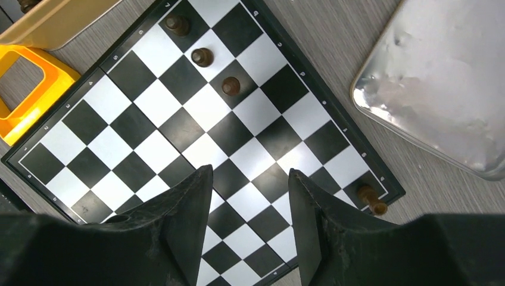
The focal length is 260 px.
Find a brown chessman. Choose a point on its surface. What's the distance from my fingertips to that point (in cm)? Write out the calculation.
Where the fingertips would meet: at (248, 173), depth ≈ 14.9 cm
Brown chessman: at (367, 193), depth ≈ 24.1 cm
Ahead = object depth - fingertip depth = 24.1 - 14.9 = 9.2 cm
Right of the fingertips ≈ 10.9 cm
Down from the fingertips ≈ 3.0 cm
Straight-line distance = sqrt(ahead^2 + right^2 + down^2) = sqrt(9.2^2 + 10.9^2 + 3.0^2) = 14.6 cm
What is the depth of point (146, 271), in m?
0.06
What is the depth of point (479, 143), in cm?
25.4
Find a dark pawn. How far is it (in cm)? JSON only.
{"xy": [175, 22], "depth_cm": 19.2}
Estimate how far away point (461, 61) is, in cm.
23.3
